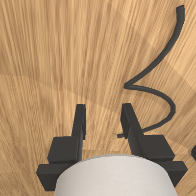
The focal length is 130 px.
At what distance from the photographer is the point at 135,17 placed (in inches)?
4.73

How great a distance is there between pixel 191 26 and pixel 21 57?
6.77 inches

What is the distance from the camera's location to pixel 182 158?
26.7 cm

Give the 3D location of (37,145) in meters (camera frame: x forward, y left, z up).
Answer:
(0.216, 0.102, -0.080)

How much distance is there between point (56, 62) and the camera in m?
0.138

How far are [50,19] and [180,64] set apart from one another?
0.144 metres

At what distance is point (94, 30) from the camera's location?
0.406ft

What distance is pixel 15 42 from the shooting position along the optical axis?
0.413 feet

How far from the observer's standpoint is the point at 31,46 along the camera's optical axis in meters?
0.129

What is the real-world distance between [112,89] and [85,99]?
0.121 feet

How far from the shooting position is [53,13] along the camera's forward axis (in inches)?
4.47

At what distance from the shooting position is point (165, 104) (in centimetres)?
18.2

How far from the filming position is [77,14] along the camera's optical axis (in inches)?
4.54

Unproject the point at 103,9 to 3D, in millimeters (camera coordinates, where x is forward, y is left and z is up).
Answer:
(115, -5, 78)

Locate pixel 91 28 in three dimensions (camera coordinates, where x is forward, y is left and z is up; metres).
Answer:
(0.123, 0.006, 0.066)
